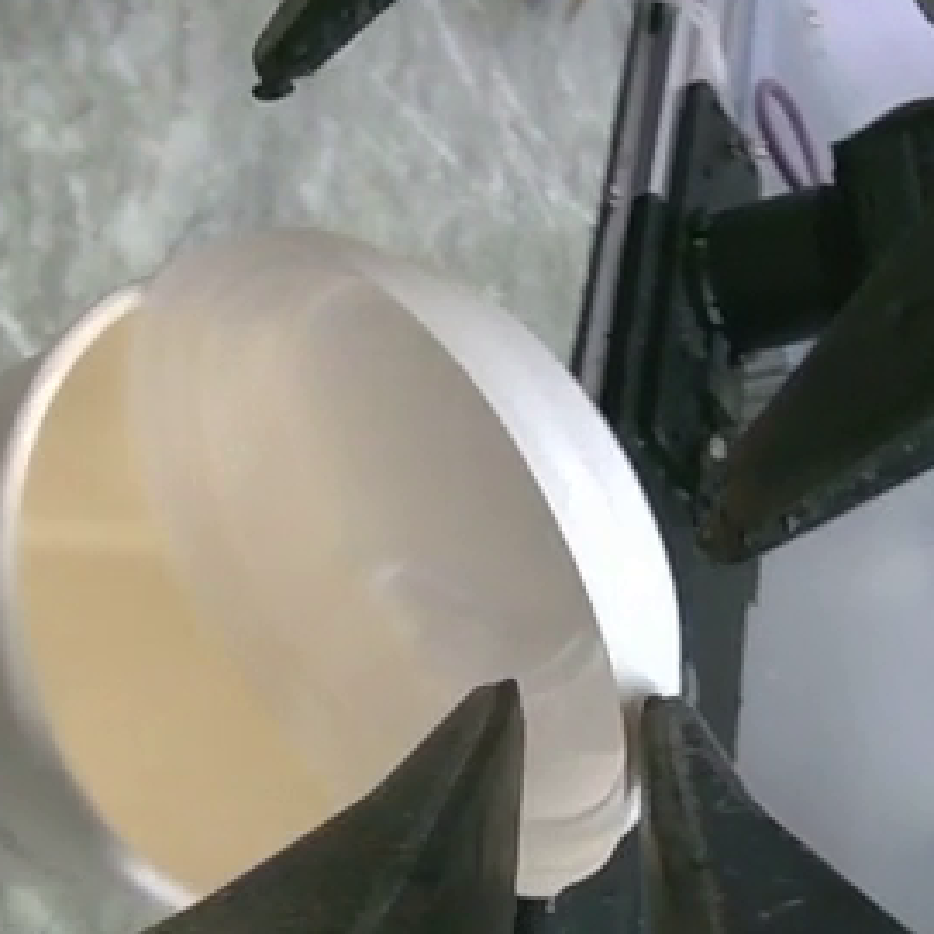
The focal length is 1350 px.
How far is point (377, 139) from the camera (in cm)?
40.0
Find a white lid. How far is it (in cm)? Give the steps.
Location: (404, 511)
Opposite edges: (218, 244), (621, 833)
Size in the image = √((621 − 218)² + (833 − 244)²) = 714 px
Physical size ≈ 8.2 cm
Distance = focal length × physical size ÷ size in the image = 1350 × 8.2 ÷ 714 = 15.5 cm
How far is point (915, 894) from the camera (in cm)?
74.4
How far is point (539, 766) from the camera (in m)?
0.151
